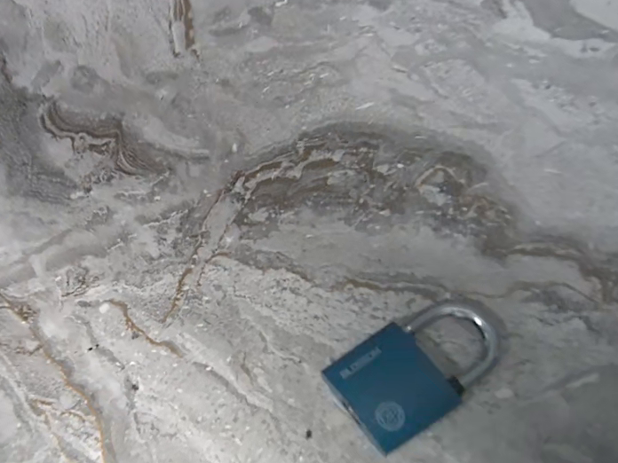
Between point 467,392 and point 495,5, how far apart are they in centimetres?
17.0

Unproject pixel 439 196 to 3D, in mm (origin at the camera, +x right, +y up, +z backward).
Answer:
(50, 13, -300)

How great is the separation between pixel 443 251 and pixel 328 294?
0.159ft

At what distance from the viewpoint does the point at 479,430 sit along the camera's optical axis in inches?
10.43

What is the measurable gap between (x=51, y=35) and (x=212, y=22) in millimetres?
97

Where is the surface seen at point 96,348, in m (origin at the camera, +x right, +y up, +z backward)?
(-0.099, -0.052, -0.273)

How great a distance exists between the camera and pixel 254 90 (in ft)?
1.060

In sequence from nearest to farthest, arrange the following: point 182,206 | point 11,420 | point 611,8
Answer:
point 11,420 → point 182,206 → point 611,8

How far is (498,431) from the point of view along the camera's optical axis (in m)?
0.265

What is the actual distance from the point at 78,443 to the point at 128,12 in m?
0.231

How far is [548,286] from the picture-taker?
286 mm

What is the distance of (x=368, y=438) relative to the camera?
0.848 feet

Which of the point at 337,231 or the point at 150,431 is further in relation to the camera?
the point at 337,231

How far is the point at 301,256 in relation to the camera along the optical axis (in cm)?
29.1

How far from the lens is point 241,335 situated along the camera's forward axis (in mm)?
277

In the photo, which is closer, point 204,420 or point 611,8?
point 204,420

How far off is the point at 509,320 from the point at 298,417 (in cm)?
8.8

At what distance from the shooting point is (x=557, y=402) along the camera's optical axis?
10.60 inches

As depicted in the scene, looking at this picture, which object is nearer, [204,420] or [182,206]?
[204,420]

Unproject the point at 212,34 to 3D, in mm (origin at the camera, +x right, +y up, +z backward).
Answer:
(-53, 100, -337)

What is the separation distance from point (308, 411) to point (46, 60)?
9.32 inches

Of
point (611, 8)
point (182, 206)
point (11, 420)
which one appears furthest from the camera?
point (611, 8)

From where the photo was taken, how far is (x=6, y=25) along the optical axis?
0.347 metres
